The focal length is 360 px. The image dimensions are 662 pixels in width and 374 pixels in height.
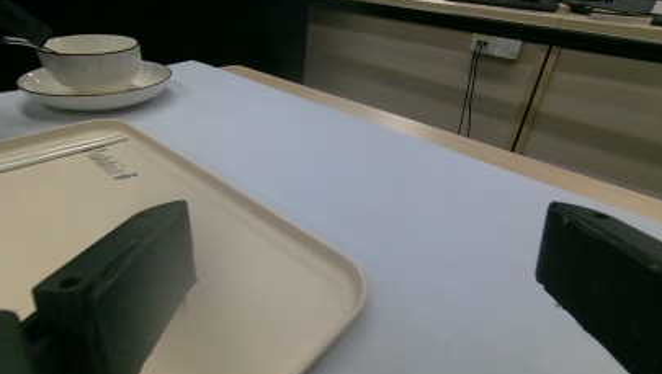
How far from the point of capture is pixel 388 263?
0.834ft

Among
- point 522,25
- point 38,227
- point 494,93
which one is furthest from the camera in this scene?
point 494,93

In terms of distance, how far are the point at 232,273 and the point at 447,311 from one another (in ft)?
0.46

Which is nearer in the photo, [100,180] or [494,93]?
[100,180]

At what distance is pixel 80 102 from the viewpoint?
412 mm

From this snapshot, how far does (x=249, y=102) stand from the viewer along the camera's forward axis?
1.659 ft

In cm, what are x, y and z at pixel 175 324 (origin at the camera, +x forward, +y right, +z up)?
(19.9, -8.8, -7.8)

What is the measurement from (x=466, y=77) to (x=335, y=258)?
1.38 meters

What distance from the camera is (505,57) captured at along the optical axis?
1304 mm

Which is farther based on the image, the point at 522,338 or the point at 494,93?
the point at 494,93

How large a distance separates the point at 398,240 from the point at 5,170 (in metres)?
0.35

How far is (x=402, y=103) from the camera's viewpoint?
1616 millimetres

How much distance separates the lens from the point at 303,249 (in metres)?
0.26

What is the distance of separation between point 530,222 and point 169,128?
0.40 metres

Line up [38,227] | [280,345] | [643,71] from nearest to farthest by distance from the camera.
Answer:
[280,345]
[38,227]
[643,71]

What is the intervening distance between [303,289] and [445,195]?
0.579ft

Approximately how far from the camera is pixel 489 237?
11.21 inches

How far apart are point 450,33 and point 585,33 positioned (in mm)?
508

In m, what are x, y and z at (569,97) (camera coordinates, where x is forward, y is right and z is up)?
(1.256, 0.852, 0.321)

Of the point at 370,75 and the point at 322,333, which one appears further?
the point at 370,75

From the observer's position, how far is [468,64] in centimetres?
138.7

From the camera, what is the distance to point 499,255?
0.27 m

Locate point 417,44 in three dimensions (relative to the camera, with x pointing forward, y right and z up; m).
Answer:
(1.472, 0.360, 0.590)
